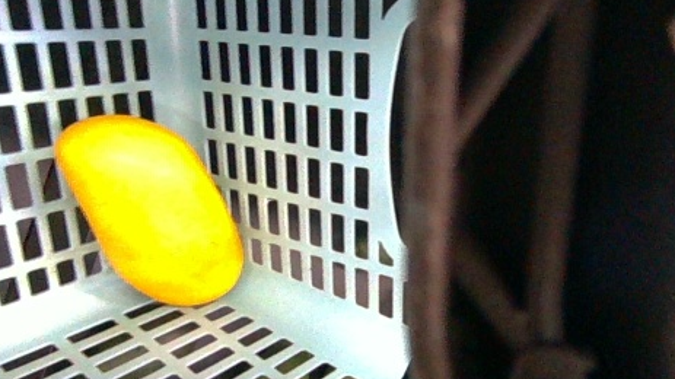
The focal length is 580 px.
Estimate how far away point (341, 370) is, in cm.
28.7
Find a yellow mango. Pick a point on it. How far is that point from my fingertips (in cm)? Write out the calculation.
Where the fingertips would meet: pixel (467, 333), depth ≈ 10.2 cm
Yellow mango: pixel (150, 210), depth ≈ 25.7 cm
Forward = object depth - fingertip depth = 25.7 - 10.2 = 15.5 cm
Right of the fingertips ≈ -12.6 cm
Down from the fingertips ≈ -2.2 cm
Straight-line distance = √(forward² + right² + down²) = √(15.5² + (-12.6)² + (-2.2)²) = 20.1 cm
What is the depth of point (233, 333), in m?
0.290
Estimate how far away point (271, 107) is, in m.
0.277
